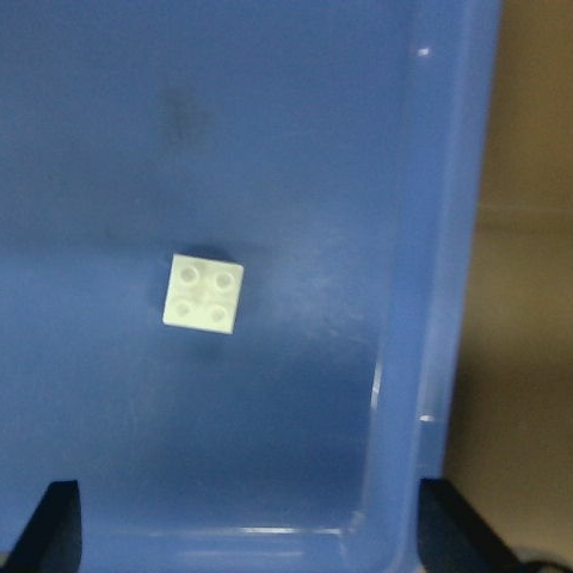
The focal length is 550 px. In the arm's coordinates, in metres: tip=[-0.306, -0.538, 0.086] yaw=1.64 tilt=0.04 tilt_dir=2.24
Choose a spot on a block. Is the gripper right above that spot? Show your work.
Block: at (203, 285)
Where the gripper would land: (228, 387)
Gap right in the picture: about -0.011 m
Gap up in the picture: about 0.052 m
Picture right, in the arm's axes = (cos(yaw), sin(yaw)) = (cos(1.64), sin(1.64)) = (-0.069, 0.998)
Picture up, in the arm's axes = (-sin(yaw), cos(yaw)) = (-0.998, -0.069)
Move = gap right * picture right + gap up * picture up = -0.011 * (-0.069, 0.998) + 0.052 * (-0.998, -0.069) = (-0.051, -0.015) m
New position = tip + move = (-0.306, -0.538) + (-0.051, -0.015) = (-0.357, -0.553) m
Length of the move = sqrt((-0.051)^2 + (-0.015)^2) = 0.053 m
Lined up (within 0.02 m)? 0.053 >= 0.02, so no
